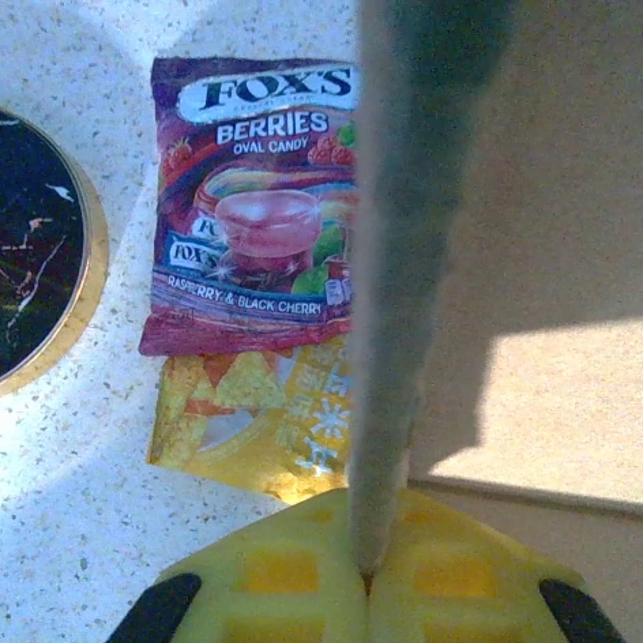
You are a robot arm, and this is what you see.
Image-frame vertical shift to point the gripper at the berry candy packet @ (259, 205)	Up
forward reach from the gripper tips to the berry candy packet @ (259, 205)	17 cm
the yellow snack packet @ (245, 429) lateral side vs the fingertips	Left
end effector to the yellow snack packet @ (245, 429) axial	13 cm
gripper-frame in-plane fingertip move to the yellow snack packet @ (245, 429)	Left by 6 cm, down by 8 cm
